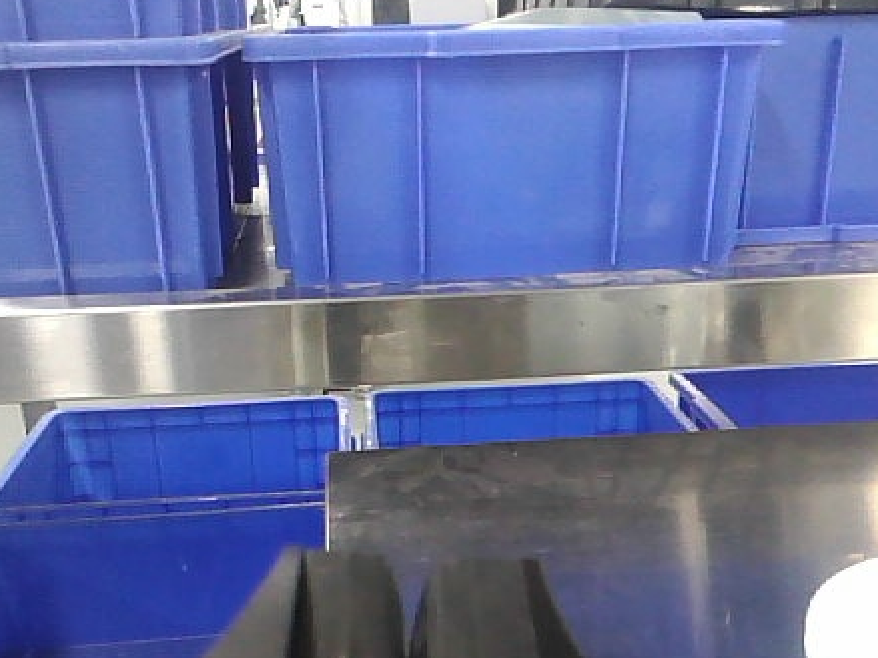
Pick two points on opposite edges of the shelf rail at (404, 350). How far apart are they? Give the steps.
Actual size ≈ 5.9 cm
Opposite edges: (403, 293), (406, 383)
Apparent size = √((406 − 403)² + (383 − 293)²) = 90 px
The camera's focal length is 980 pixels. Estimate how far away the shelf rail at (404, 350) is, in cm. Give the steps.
Depth = focal length × actual size / apparent size = 980 × 5.9 / 90 = 64.2 cm
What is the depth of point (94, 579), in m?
1.14
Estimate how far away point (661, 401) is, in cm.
131.1
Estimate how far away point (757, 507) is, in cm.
55.9
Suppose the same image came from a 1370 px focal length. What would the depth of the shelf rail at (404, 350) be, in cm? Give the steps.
Depth = focal length × actual size / apparent size = 1370 × 5.9 / 90 = 89.8 cm
